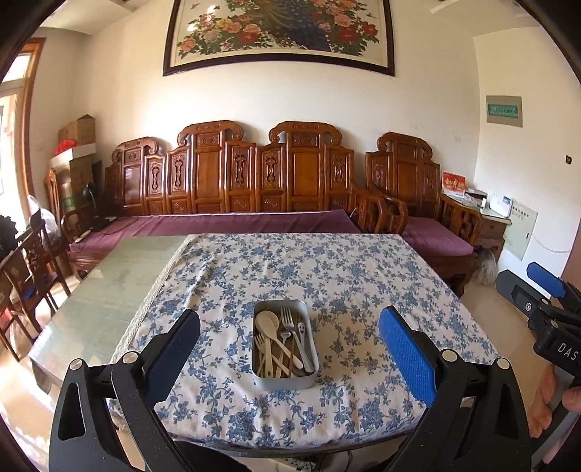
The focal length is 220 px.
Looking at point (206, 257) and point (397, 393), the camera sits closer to point (397, 393).
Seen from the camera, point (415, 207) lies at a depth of 158.9cm.
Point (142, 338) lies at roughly 43.1cm from the camera.
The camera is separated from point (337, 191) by 156.0cm.
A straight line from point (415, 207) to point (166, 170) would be 199.6cm long.
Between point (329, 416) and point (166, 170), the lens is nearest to point (329, 416).
